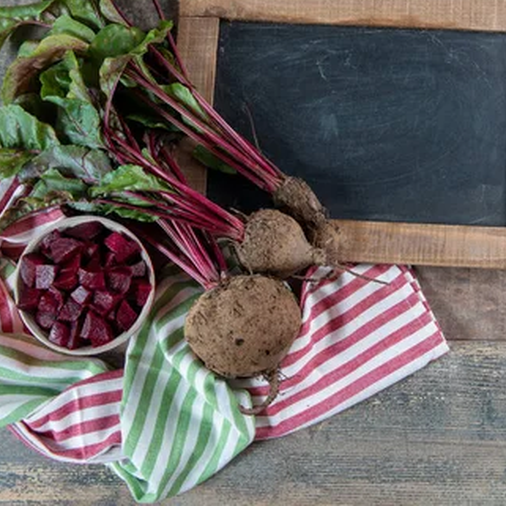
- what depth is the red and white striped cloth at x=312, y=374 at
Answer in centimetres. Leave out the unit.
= 80.6
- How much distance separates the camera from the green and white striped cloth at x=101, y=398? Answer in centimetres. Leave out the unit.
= 79.6
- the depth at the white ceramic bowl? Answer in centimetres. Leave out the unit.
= 76.0
